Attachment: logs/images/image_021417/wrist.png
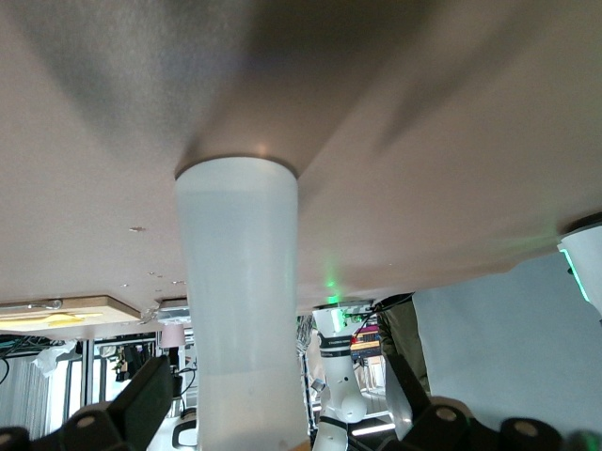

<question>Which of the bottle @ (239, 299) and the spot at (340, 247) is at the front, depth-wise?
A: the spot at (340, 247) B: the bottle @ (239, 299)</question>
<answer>B</answer>
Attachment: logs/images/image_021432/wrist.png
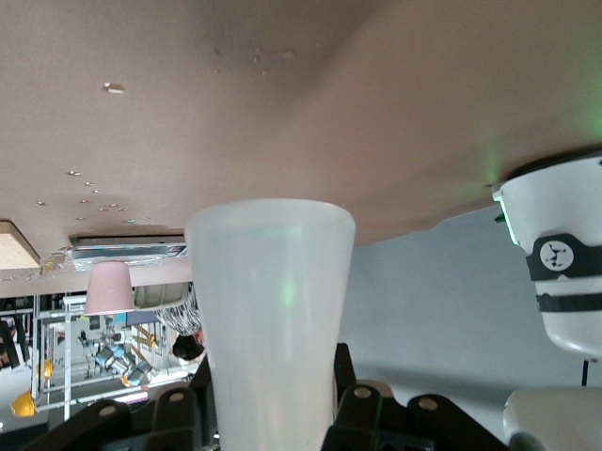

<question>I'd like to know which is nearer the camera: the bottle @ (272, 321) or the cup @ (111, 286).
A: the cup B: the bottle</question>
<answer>B</answer>
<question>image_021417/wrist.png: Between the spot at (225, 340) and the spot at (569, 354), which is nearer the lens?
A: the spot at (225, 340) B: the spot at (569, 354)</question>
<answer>A</answer>
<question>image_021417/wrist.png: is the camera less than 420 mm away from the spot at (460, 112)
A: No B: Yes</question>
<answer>B</answer>
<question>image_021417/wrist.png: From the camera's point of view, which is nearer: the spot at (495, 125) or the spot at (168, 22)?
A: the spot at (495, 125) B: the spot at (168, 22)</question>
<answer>B</answer>
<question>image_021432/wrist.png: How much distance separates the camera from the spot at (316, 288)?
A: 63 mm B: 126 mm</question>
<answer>B</answer>
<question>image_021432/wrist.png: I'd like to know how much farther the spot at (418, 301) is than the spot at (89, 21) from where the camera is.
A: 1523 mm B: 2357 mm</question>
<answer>A</answer>
